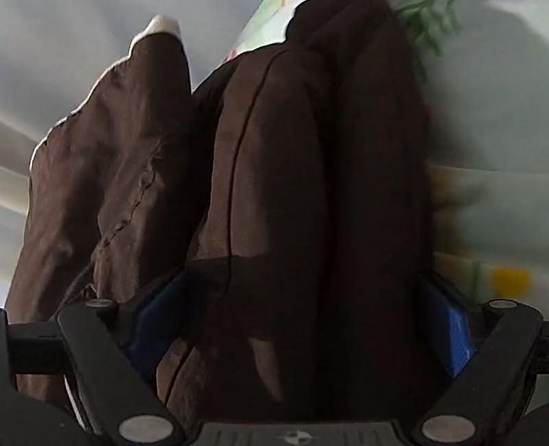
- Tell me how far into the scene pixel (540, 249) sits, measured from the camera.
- roughly 137 millimetres
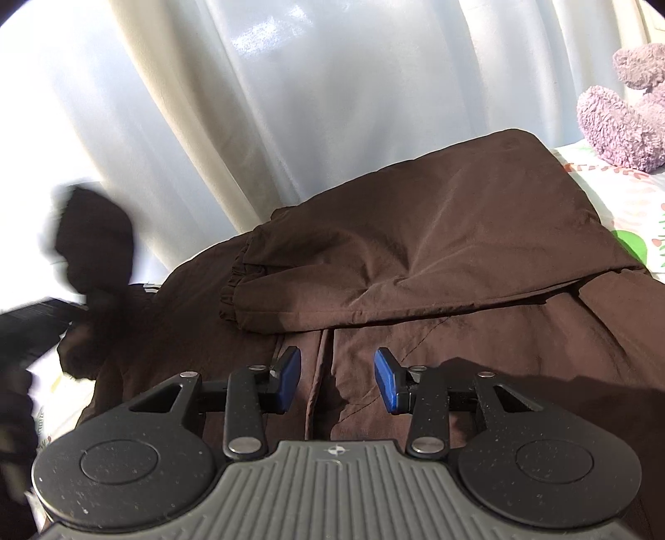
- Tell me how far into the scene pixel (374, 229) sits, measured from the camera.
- roughly 232 millimetres
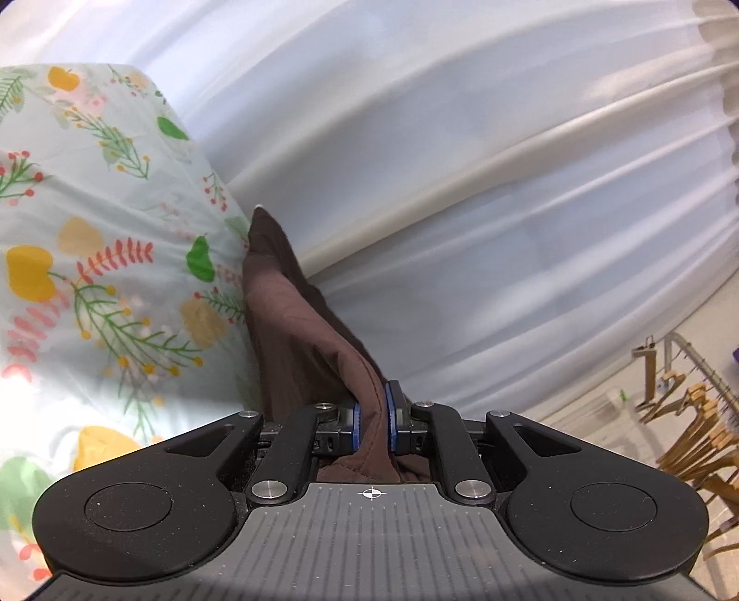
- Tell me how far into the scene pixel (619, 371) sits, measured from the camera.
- roughly 898 millimetres
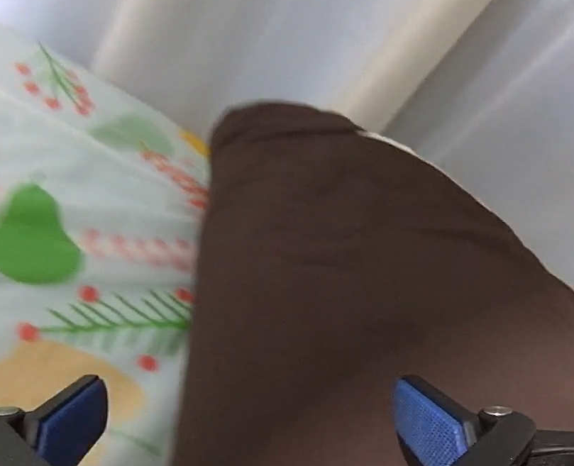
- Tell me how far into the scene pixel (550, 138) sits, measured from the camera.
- roughly 504 millimetres
